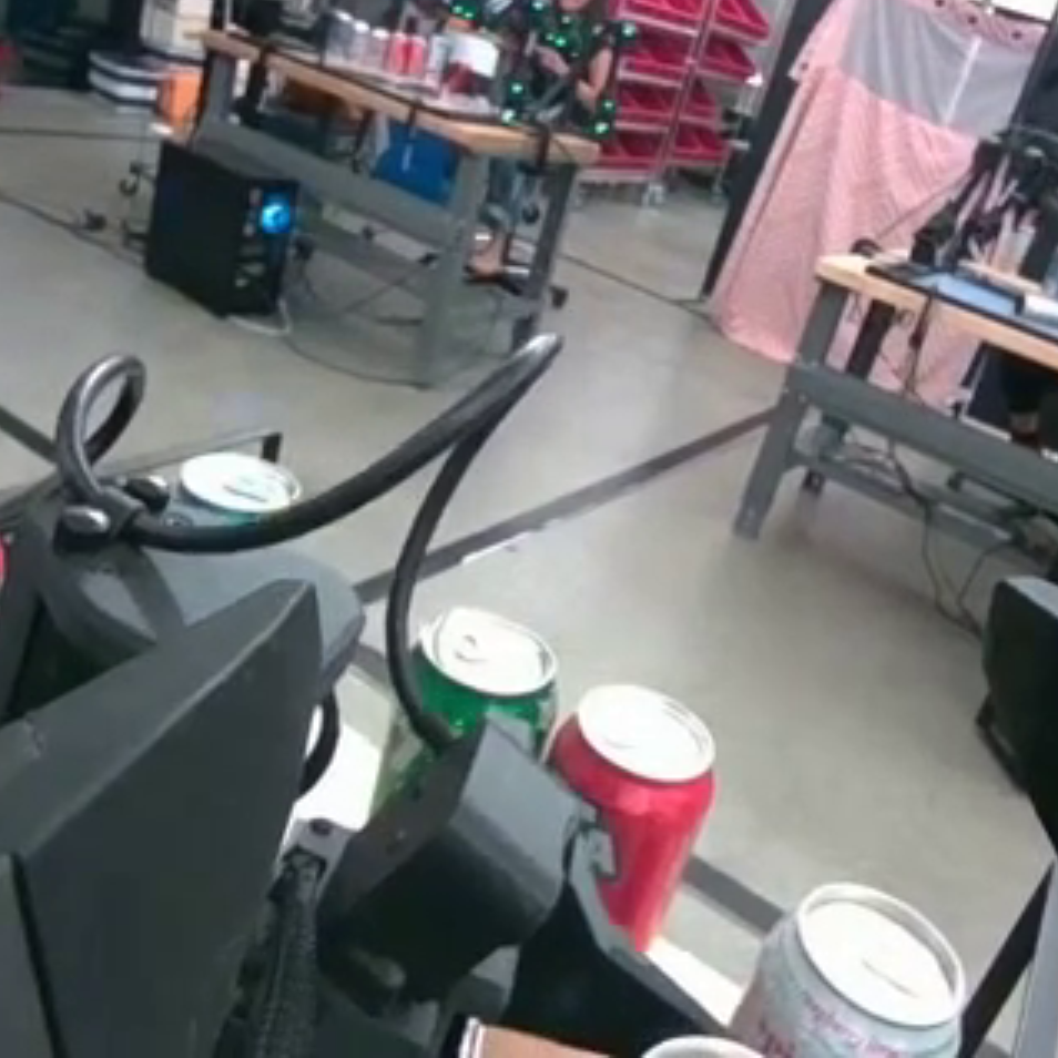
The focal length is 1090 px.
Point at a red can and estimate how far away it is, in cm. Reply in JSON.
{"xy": [630, 743], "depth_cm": 41.3}
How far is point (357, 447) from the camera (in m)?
2.990
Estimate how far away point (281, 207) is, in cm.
344.8
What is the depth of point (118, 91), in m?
5.213
